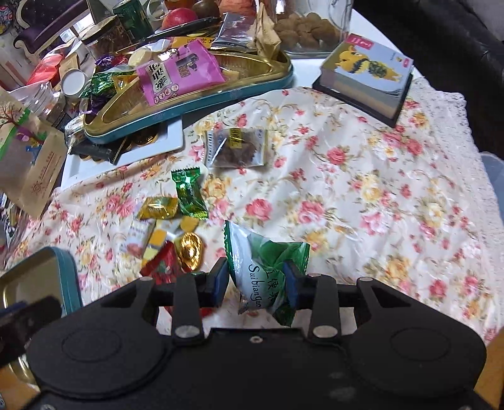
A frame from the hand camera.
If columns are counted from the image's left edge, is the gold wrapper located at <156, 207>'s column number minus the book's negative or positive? Negative.
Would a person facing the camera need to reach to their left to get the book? Yes.
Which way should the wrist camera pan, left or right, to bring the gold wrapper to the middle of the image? Left.
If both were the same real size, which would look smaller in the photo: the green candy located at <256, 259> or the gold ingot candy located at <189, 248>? The gold ingot candy.
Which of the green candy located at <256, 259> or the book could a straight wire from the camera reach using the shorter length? The green candy.
